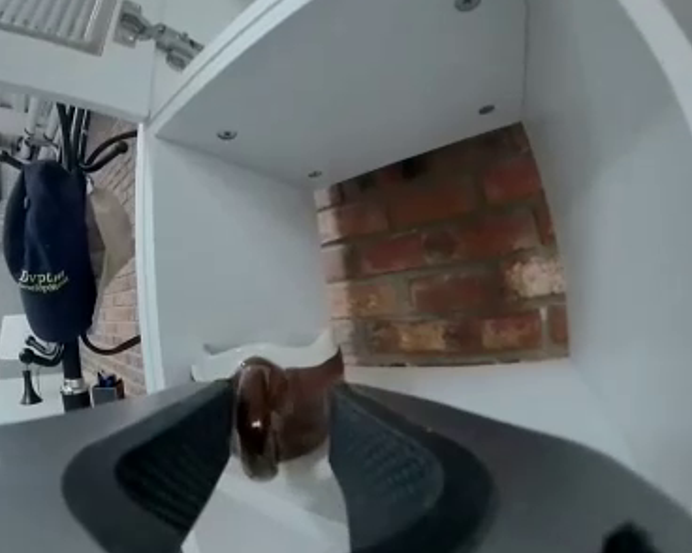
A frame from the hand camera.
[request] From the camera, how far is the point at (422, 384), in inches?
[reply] 11.1 in.
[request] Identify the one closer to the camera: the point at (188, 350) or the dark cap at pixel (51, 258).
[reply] The point at (188, 350).
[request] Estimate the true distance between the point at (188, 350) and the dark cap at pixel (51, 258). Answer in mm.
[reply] 317 mm.
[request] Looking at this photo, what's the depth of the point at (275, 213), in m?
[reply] 0.283 m.
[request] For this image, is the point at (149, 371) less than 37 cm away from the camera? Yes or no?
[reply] Yes.
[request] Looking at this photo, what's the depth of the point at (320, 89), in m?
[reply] 0.166 m.
